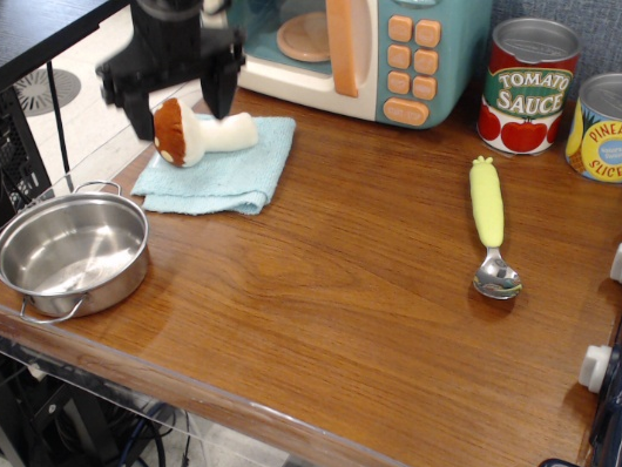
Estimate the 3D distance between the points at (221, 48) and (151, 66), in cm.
4.8
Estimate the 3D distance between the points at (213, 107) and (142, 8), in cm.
11.4
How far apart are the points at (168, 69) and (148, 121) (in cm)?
4.3
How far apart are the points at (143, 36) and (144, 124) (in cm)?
5.8
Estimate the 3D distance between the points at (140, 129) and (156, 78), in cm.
3.8
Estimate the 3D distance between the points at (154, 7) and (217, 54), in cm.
7.1
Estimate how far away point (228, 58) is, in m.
0.491
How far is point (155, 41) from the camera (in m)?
0.445
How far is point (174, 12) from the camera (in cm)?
42.3
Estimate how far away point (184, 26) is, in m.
0.440
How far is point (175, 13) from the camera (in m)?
0.423
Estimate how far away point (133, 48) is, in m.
0.463
